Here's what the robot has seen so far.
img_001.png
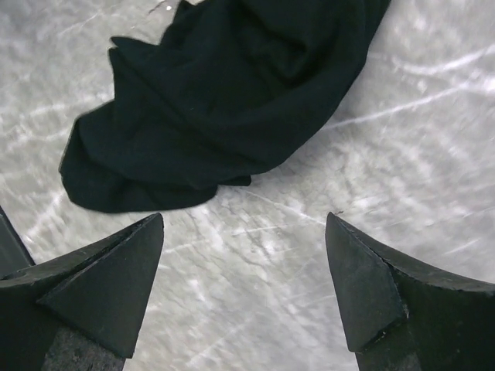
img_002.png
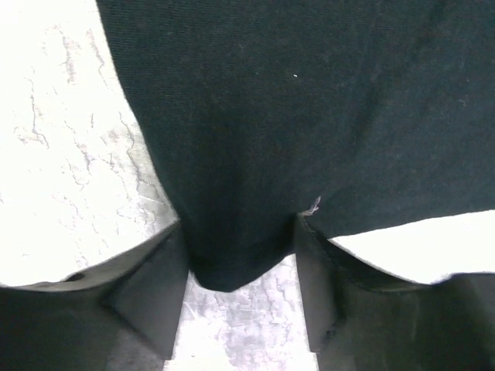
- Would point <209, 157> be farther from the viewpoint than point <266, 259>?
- No.
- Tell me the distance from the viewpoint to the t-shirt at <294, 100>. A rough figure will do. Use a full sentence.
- The camera is separated from the t-shirt at <294, 100> by 12 cm.
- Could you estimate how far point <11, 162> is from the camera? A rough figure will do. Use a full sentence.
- The camera depth at point <11, 162> is 12 cm.
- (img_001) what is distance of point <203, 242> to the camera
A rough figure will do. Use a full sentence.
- Along the camera's viewing axis, point <203, 242> is 28 cm out.
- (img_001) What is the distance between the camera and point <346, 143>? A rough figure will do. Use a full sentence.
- The photo places point <346, 143> at a depth of 25 cm.
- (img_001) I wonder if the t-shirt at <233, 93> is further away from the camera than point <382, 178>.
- No.
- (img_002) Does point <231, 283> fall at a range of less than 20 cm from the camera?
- Yes.
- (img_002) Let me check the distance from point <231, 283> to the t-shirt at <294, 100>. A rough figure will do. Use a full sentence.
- Point <231, 283> and the t-shirt at <294, 100> are 10 cm apart.
